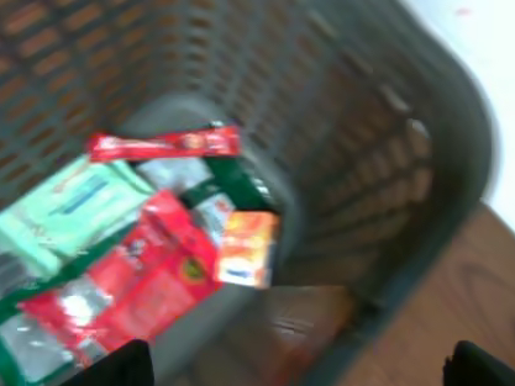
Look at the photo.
**Vertical misalignment, gripper frame, to the basket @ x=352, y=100: how much and which way? Reply in plain English.**
Go 2.1 cm up.

**Give the straight-line distance between the red snack packet @ x=210, y=142 and the tool tip. Reply in plain English.**
That's about 36.7 cm.

**how much further does the gripper need to advance to be level with the pale green packet @ x=80, y=204
Reply in plain English.**
That'd be 27.5 cm.

**Is the pale green packet @ x=80, y=204 positioned to the left or right of the gripper in this frame? Reply in plain English.**
Easy: left.

**In this picture, the basket is left of the gripper or right? Reply in plain English.**
Right, I think.

**What's the along-axis gap between the gripper tips and the basket? Reply in plain English.**
24.4 cm along the approach axis.

